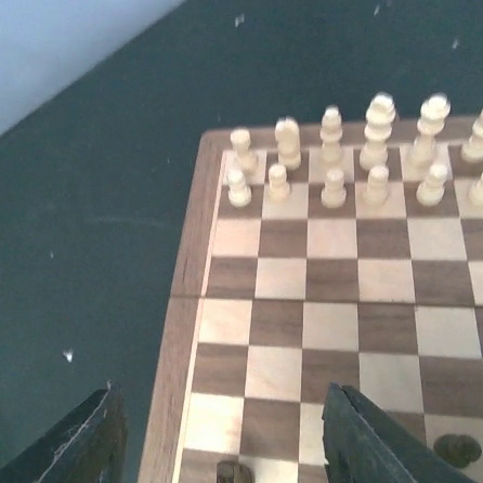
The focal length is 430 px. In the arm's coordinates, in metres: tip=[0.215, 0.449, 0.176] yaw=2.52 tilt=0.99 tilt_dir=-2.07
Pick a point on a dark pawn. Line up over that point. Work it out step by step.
Dark pawn: pixel (234, 477)
Spot straight below the gripper: (273, 462)
Offset right in the image ≈ -0.015 m
Offset up in the image ≈ -0.008 m
Image right, in the arm's axes = (cos(yaw), sin(yaw)) = (cos(2.52), sin(2.52)) = (-0.813, 0.582)
Image up, in the arm's axes = (-sin(yaw), cos(yaw)) = (-0.582, -0.813)
Move = offset right × image right + offset up × image up = -0.015 × (-0.813, 0.582) + (-0.008) × (-0.582, -0.813) = (0.017, -0.002) m
New position = tip + move = (0.215, 0.449) + (0.017, -0.002) = (0.232, 0.447) m
Length of the move = √(0.017² + (-0.002)²) = 0.017 m
Lined up to begin with (within 0.02 m)? 0.017 < 0.02, so yes
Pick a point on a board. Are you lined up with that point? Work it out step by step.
Board: pixel (413, 303)
Spot straight below the gripper: (273, 462)
Offset right in the image ≈ 0.084 m
Offset up in the image ≈ 0.081 m
Image right, in the arm's axes = (cos(yaw), sin(yaw)) = (cos(2.52), sin(2.52)) = (-0.813, 0.582)
Image up, in the arm's axes = (-sin(yaw), cos(yaw)) = (-0.582, -0.813)
Move = offset right × image right + offset up × image up = 0.084 × (-0.813, 0.582) + 0.081 × (-0.582, -0.813) = (-0.115, -0.017) m
New position = tip + move = (0.215, 0.449) + (-0.115, -0.017) = (0.100, 0.432) m
Length of the move = √((-0.115)² + (-0.017)²) = 0.116 m
Lined up (within 0.02 m)? 0.116 ≥ 0.02, so no
